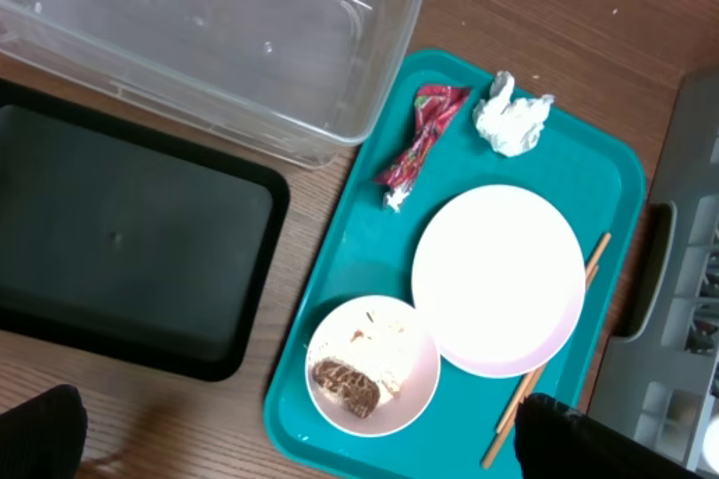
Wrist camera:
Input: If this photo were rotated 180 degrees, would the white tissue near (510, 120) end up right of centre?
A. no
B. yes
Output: A
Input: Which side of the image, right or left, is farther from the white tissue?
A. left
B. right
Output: A
